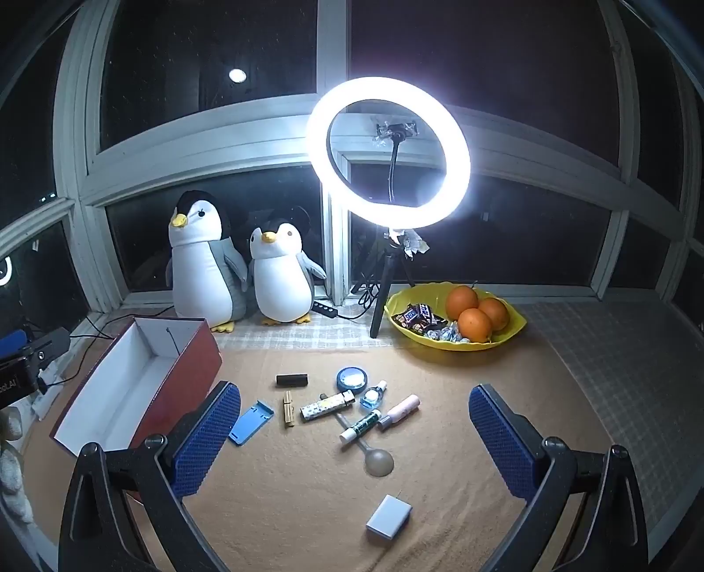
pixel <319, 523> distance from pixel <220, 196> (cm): 64
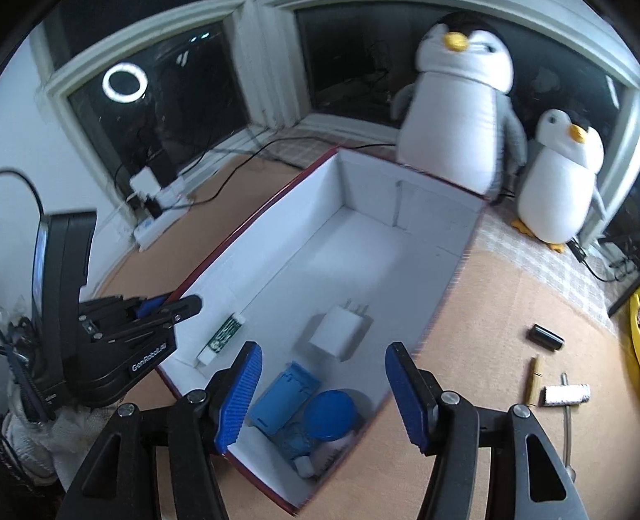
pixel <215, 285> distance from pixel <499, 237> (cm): 38
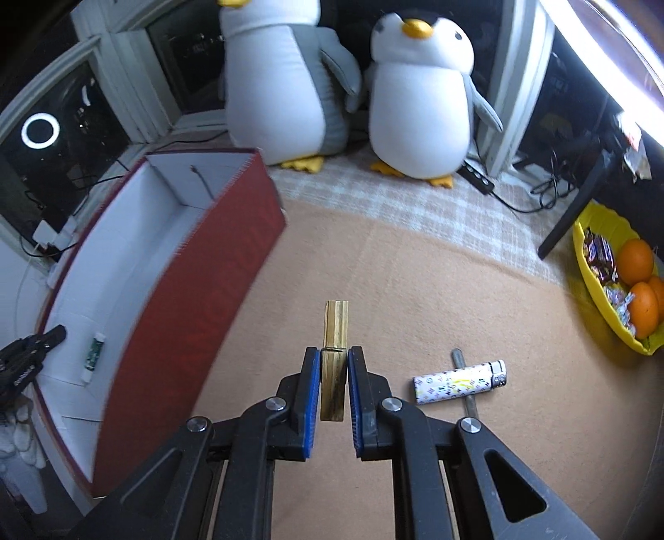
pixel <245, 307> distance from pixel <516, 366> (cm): 26
